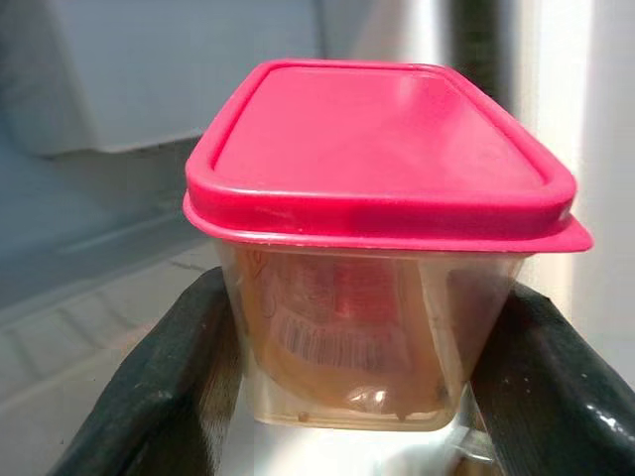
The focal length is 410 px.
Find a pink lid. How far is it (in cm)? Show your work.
Location: (335, 154)
Opposite edges: (195, 148), (558, 162)
Apparent span = sqrt((558 - 195)**2 + (162 - 148)**2) = 363 px
Actual span ~ 6.0 cm
Depth = focal length * actual span / apparent span = 410 * 6.0 / 363 = 6.8 cm
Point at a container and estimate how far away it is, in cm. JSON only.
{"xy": [375, 203], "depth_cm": 5.5}
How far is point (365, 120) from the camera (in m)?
0.083
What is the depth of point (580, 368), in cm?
6.1
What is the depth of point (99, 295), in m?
0.328
